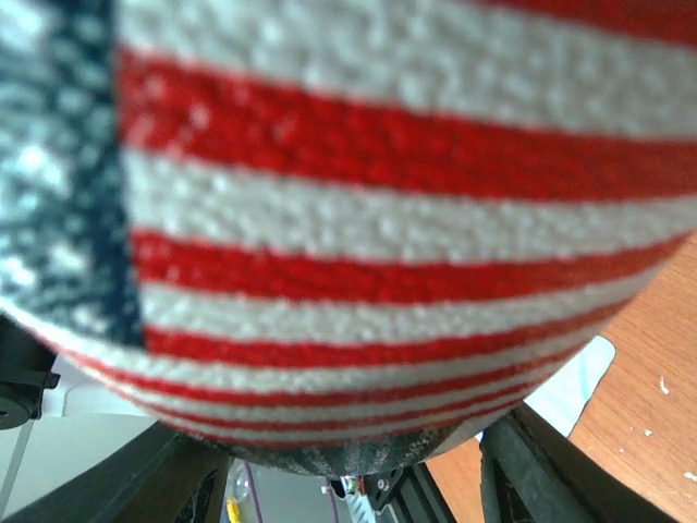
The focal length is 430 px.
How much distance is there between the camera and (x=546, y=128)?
0.127ft

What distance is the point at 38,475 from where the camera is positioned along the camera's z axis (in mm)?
894

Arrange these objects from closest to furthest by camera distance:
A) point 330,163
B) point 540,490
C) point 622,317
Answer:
point 330,163 < point 540,490 < point 622,317

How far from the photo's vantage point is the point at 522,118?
0.125ft

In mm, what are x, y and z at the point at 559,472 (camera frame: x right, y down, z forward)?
(32, 33, 65)

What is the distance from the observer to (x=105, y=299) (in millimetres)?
42

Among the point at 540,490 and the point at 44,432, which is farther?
the point at 44,432

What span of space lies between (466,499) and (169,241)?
0.413 m

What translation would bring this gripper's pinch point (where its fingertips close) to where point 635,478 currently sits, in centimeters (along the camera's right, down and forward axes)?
(18.2, 10.7, 17.3)

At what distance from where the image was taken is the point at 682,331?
0.891 feet

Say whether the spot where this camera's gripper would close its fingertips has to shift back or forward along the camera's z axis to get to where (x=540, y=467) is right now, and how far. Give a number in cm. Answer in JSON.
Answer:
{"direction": "back", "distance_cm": 2.8}

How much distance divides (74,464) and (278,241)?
1.119 meters

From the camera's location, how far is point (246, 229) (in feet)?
0.134

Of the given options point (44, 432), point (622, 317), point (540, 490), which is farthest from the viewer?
point (44, 432)

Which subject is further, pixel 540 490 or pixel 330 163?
pixel 540 490

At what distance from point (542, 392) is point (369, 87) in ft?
1.196

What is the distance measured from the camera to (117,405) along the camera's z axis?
39.8 cm

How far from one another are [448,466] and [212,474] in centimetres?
37.5

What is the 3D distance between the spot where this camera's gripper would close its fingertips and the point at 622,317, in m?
0.289

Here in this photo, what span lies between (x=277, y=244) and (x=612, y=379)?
0.334 m

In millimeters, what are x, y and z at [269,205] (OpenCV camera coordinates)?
(-7, -5, 40)

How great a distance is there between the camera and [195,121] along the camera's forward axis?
0.036m

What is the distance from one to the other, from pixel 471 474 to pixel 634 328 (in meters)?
0.188

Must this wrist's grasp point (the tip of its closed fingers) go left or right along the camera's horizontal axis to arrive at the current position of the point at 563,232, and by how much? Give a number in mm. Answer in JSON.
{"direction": "right", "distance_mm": 21}

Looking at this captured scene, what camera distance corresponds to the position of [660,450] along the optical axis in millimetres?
262

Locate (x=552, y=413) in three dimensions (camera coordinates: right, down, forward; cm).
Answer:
(15.9, 12.0, 32.9)

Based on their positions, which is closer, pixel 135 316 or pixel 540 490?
pixel 135 316
